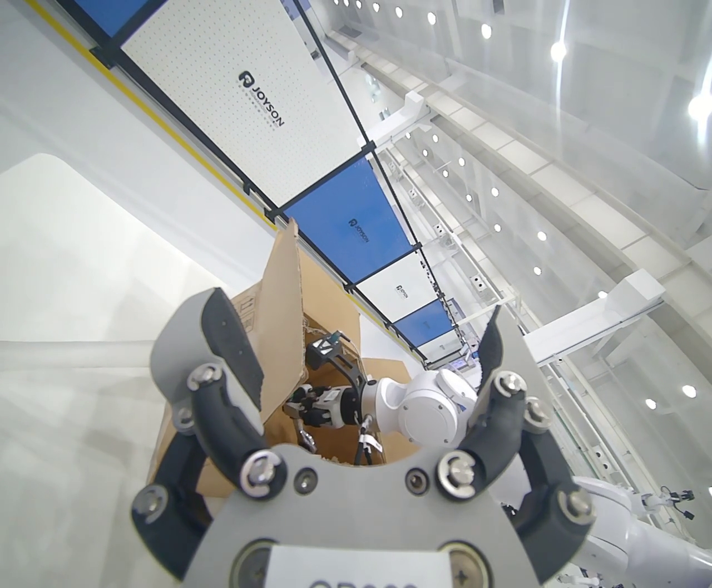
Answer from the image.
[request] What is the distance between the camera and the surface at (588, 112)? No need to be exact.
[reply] 5.46 meters
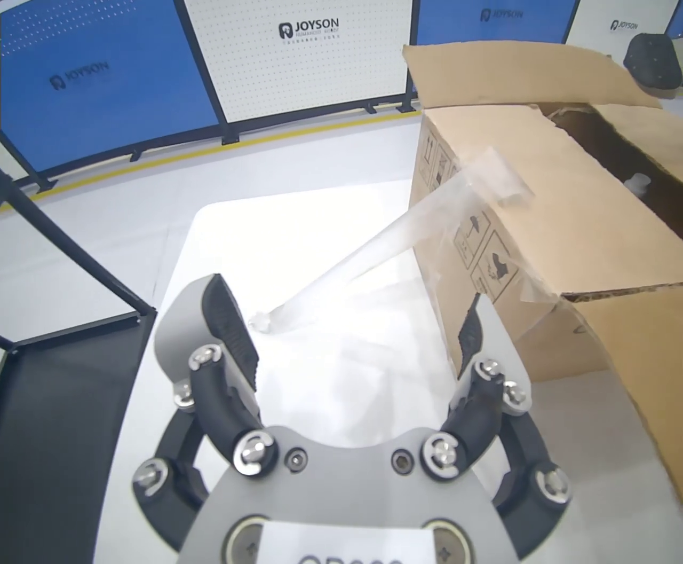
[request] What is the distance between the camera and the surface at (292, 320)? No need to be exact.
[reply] 0.29 meters
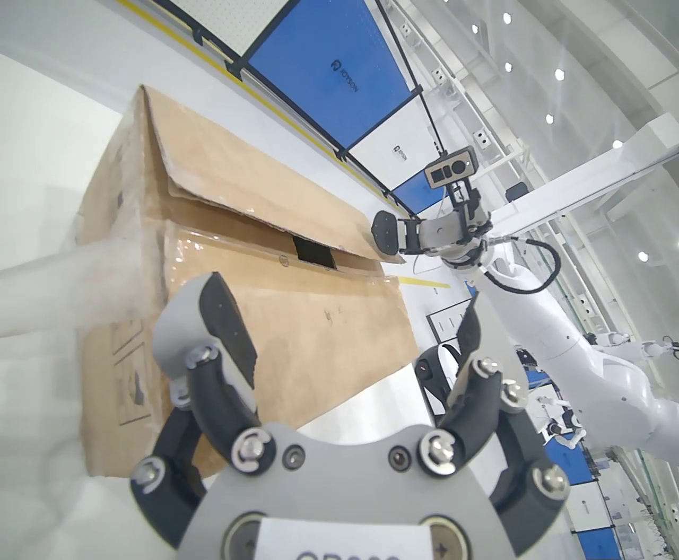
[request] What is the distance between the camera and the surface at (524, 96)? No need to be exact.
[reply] 6.35 meters
